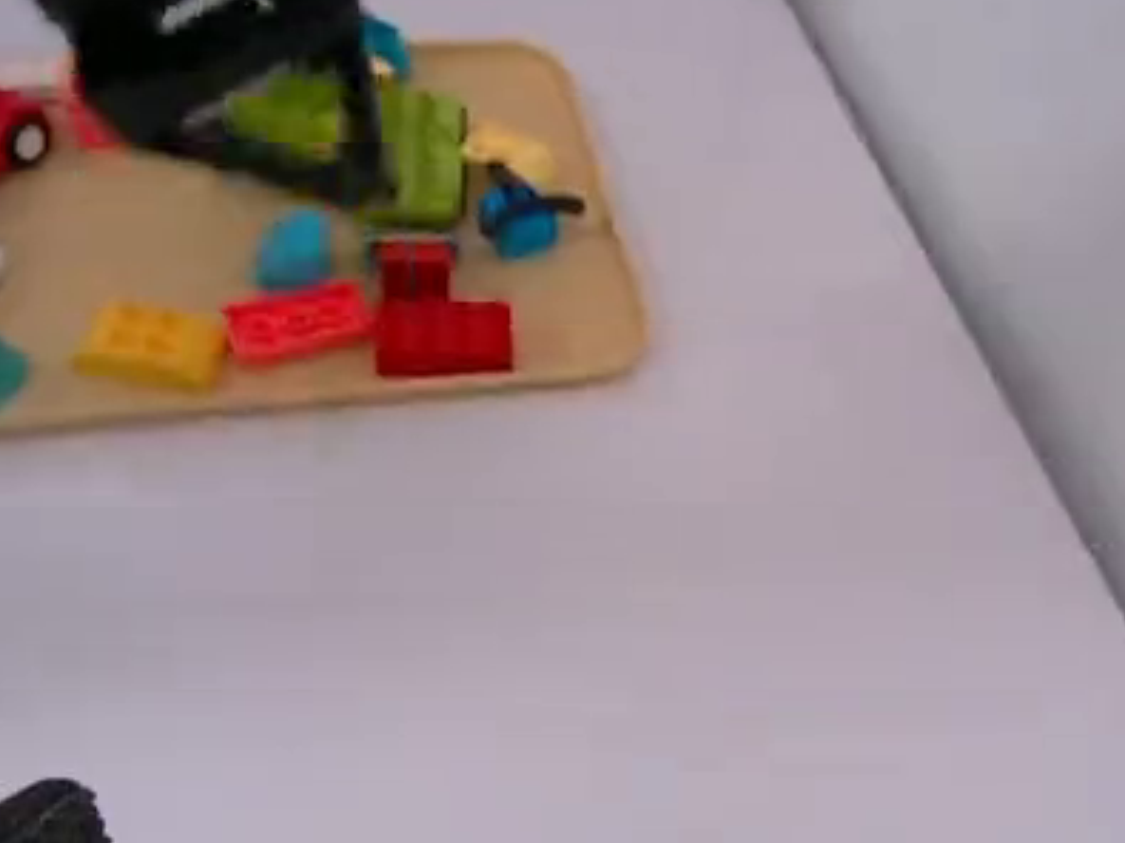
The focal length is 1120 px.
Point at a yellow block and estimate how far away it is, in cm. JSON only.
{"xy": [155, 346], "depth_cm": 49.1}
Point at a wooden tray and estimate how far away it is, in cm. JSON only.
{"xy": [115, 223], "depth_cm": 55.7}
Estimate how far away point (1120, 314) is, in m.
0.525
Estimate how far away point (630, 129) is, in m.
0.668
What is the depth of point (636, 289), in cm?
57.0
